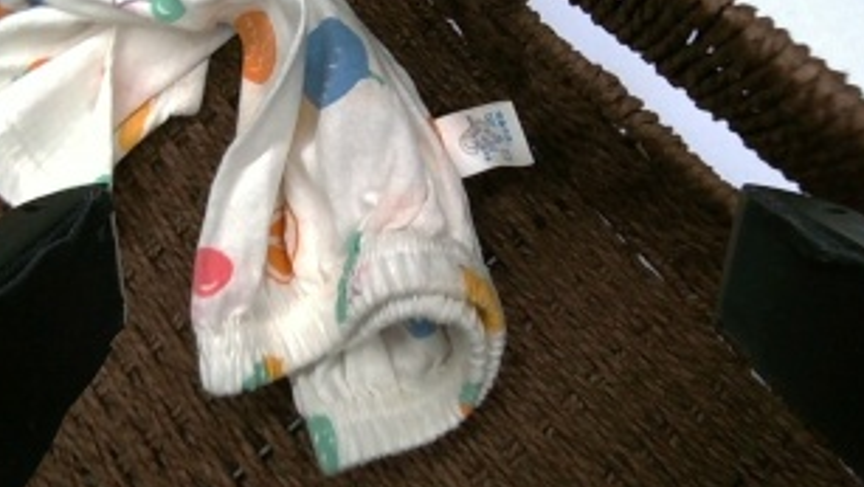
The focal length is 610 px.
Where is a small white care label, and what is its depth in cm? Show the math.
Pixel: (485, 139)
Edges: (475, 107), (490, 167)
Size in the image = √((490 − 475)² + (167 − 107)²) = 62 px
True size ≈ 2.0 cm
Depth = focal length × true size ÷ size in the image = 610 × 2.0 ÷ 62 = 19.7 cm
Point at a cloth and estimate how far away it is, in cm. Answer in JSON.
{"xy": [347, 299], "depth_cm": 17.1}
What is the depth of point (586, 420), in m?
0.19
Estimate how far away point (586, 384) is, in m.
0.19
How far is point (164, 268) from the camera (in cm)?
21.4
